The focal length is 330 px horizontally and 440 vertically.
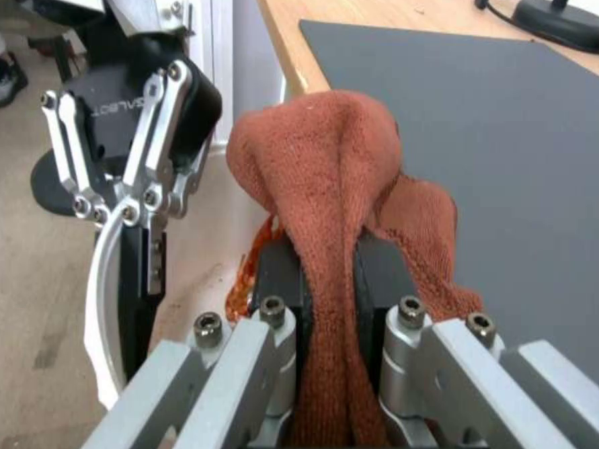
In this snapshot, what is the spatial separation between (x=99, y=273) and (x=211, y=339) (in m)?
0.11

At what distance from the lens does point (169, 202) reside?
18.7cm

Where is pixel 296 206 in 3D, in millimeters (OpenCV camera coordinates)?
(-1, -5, 114)

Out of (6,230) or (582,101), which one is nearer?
(582,101)

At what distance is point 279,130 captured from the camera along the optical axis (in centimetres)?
12.7

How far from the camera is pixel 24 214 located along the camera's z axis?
1177 mm

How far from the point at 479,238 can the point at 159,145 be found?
7.55 inches

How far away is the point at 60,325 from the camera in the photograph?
933mm

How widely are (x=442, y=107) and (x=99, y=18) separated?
28.4 centimetres

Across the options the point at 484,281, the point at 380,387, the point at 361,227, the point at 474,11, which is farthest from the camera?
the point at 474,11

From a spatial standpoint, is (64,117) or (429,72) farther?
(429,72)

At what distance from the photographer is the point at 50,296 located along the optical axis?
0.99 m

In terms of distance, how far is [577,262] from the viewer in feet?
0.67

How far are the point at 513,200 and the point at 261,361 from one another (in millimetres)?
230

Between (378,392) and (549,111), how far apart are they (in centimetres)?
37.0

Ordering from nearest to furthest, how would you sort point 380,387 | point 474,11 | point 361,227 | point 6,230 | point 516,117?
point 380,387, point 361,227, point 516,117, point 474,11, point 6,230

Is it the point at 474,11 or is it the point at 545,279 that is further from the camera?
the point at 474,11

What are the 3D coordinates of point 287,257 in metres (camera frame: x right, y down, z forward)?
(-0.004, 0.008, 0.112)

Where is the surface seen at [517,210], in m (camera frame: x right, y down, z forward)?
(0.151, -0.008, 0.228)

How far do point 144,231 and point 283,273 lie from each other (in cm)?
10.6

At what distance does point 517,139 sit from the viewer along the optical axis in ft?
0.97

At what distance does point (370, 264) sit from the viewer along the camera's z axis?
0.11 m

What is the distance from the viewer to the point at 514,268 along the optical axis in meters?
0.19
